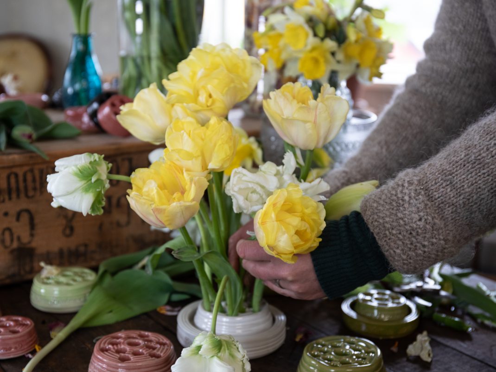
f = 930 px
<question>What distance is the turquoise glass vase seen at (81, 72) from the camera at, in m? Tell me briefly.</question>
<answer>I'd estimate 1.74 metres.</answer>
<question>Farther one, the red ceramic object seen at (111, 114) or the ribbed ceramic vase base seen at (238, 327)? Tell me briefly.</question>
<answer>The red ceramic object is further away.</answer>
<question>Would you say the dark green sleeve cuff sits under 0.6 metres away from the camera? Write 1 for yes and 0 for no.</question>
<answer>0</answer>
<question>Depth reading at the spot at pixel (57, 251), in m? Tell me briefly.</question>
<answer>Approximately 1.37 metres.</answer>
